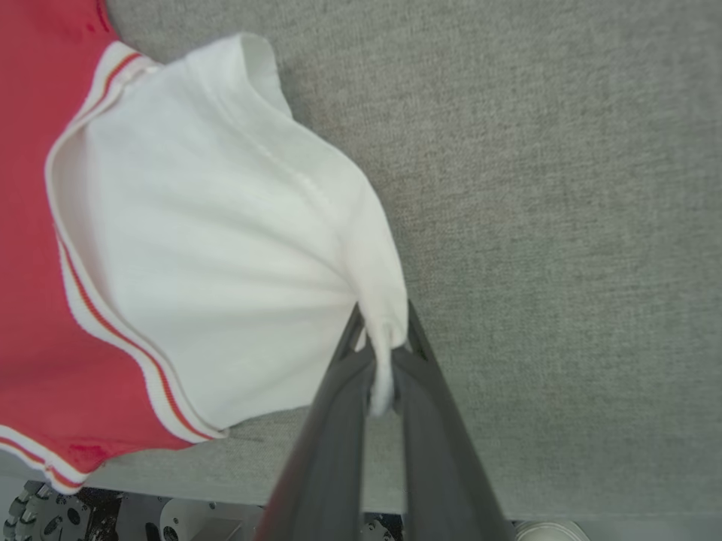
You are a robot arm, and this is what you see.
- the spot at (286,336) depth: 125 millimeters.
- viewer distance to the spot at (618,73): 98 millimeters.
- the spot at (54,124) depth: 135 millimeters.
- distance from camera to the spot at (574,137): 103 millimeters.
